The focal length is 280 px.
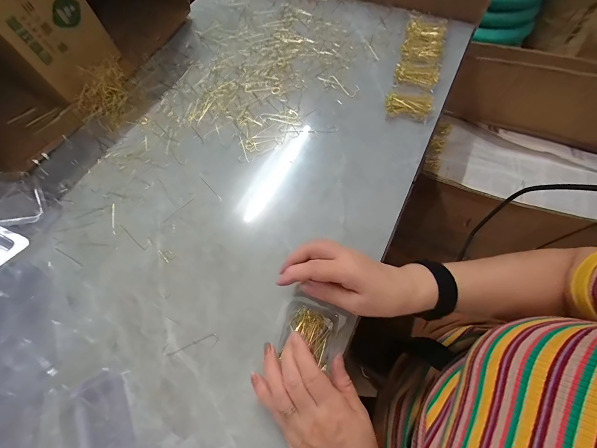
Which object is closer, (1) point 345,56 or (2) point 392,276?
(2) point 392,276

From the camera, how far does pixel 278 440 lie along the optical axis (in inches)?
11.20

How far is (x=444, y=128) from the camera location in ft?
2.404

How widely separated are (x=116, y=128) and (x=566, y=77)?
888 mm

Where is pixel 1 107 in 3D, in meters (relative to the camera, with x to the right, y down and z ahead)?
(-0.534, -0.209, 0.510)

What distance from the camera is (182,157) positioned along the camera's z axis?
455 millimetres

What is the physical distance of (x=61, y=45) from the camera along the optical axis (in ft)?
1.572

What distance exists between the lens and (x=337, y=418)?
0.256 m

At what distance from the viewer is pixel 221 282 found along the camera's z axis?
0.358 m

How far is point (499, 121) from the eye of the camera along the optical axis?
2.416ft

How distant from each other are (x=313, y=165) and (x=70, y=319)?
1.246ft

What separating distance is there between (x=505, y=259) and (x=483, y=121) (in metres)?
0.601

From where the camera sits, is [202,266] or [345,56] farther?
[345,56]

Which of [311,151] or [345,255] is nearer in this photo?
[345,255]

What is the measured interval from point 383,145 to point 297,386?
0.360 metres

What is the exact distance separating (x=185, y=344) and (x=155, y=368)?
0.039 metres

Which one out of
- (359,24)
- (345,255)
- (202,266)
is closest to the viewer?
(345,255)

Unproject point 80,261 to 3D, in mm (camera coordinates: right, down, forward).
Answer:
(-297, 51, 386)

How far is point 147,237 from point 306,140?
280 millimetres

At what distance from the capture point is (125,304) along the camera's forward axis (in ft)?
1.170

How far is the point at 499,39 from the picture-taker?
129.8cm

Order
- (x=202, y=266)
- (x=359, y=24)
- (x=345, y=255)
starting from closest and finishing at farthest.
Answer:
(x=345, y=255) → (x=202, y=266) → (x=359, y=24)

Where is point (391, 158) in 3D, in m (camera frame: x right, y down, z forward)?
(0.143, -0.101, 0.438)
